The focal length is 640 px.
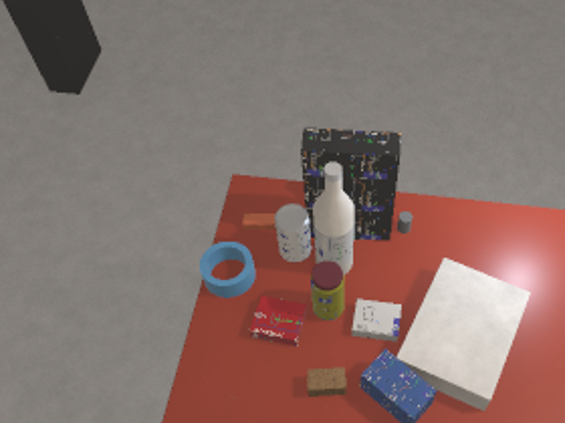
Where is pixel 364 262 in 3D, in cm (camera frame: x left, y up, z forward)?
(-16.9, -10.7, 131.2)

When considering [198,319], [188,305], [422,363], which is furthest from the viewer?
[188,305]

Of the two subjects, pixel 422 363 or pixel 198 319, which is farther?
pixel 198 319

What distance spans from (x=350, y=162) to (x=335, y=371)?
380mm

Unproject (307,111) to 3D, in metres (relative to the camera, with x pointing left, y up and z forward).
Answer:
(-0.100, 0.381, 2.488)

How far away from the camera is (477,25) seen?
272.8cm

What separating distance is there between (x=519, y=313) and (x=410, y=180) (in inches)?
45.40

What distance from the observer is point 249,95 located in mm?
2556

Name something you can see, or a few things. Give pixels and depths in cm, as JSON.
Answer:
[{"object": "box", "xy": [325, 381], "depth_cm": 113.3}, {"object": "bottle", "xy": [333, 220], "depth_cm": 114.1}, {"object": "can", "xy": [293, 232], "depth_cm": 123.1}]

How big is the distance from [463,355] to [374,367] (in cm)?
16.4

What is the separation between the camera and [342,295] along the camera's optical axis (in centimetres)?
118.0

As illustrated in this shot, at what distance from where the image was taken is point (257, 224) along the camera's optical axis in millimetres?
1363

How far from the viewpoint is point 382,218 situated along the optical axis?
1274mm

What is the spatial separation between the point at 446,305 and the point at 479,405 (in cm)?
19.4

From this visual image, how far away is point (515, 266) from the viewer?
4.188ft

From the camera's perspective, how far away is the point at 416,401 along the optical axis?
106.4cm

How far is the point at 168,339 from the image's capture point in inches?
77.84

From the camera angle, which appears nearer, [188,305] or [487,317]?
[487,317]
